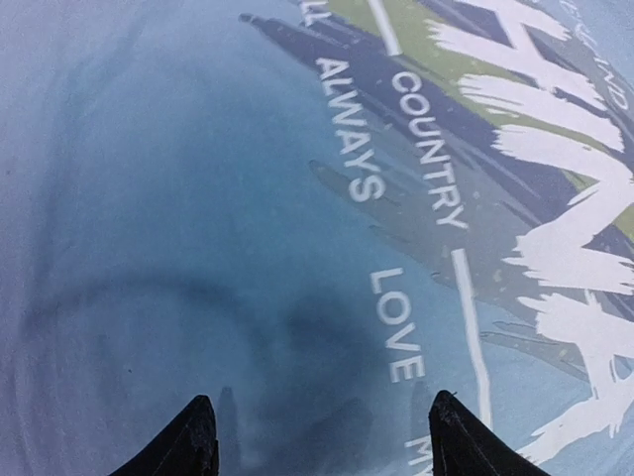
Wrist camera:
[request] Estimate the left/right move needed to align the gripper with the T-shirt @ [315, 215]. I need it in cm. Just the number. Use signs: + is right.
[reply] -0.2
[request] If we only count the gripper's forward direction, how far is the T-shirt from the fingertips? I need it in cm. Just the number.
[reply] 5.3
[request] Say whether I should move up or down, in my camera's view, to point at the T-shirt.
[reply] up
